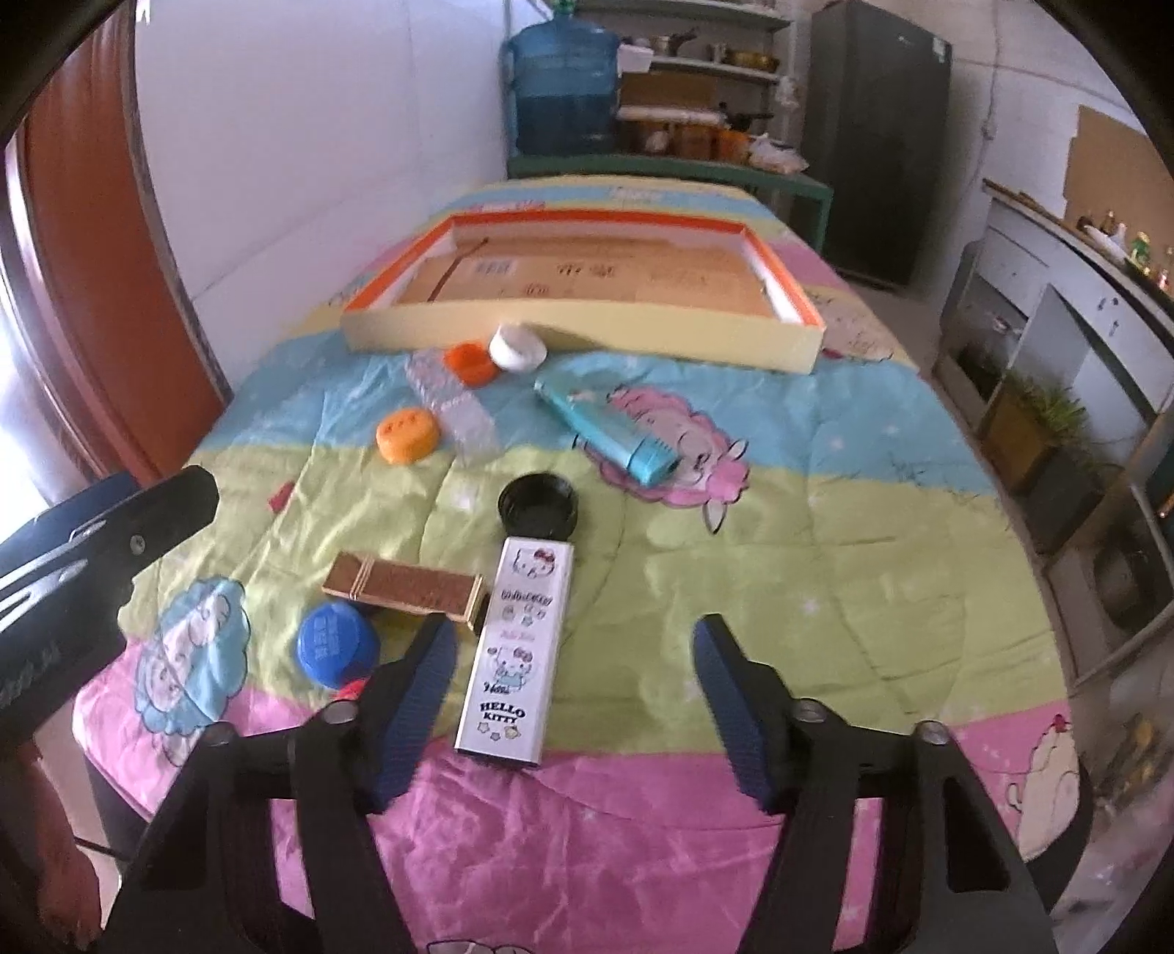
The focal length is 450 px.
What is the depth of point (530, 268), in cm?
33.2
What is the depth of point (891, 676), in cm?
13.1
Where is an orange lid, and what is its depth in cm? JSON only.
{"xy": [408, 436], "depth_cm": 19.9}
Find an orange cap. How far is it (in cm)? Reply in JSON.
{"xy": [469, 362], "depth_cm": 23.5}
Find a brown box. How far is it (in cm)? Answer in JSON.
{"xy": [403, 583], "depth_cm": 14.4}
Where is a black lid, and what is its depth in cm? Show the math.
Location: (537, 505)
Endpoints: (497, 503), (578, 508)
Span in pixels = √((578 − 497)² + (508 − 503)²) = 81 px
Real span ≈ 3.2 cm
Depth = focal length × real span / span in pixels = 450 × 3.2 / 81 = 17.8 cm
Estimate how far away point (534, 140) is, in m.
0.86
